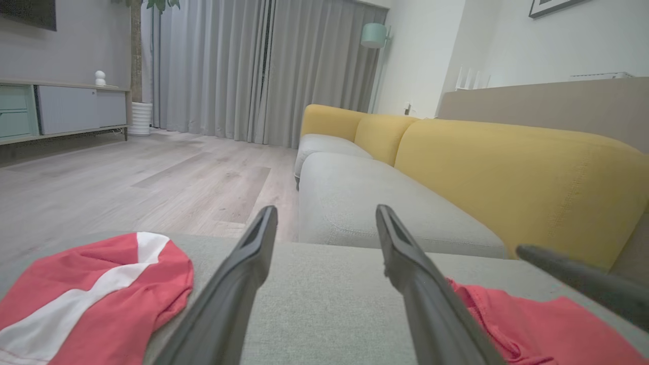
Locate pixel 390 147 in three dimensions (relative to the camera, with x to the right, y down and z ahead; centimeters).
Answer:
(46.2, -33.0, 174.0)

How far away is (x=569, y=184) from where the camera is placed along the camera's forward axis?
2.018 ft

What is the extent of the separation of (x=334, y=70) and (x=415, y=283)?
3.752 meters

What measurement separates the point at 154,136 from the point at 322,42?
2409 millimetres

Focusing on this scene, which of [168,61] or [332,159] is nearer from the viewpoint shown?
[332,159]

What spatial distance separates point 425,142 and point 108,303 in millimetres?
1403

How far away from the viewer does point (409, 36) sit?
2456mm

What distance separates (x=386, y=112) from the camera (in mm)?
2828

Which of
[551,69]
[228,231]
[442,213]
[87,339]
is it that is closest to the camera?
[87,339]

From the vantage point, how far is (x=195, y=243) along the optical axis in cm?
38.5

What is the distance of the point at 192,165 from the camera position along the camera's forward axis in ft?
6.569

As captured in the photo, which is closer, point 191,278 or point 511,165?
point 191,278

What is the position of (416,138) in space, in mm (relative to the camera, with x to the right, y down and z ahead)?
(534, -324, 1440)

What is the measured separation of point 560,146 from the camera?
0.659m

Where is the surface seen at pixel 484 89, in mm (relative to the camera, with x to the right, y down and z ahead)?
(905, -591, 1375)

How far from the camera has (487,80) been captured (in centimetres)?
171.0

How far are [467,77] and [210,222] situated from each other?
1.876 metres

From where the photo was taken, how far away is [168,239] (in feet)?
1.002

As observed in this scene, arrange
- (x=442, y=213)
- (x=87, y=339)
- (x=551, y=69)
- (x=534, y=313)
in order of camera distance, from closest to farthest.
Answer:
(x=87, y=339) < (x=534, y=313) < (x=442, y=213) < (x=551, y=69)

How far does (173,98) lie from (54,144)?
1.636 meters

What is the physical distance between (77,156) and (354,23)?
3.330m

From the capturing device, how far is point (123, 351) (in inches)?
6.99

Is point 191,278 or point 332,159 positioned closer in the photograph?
point 191,278
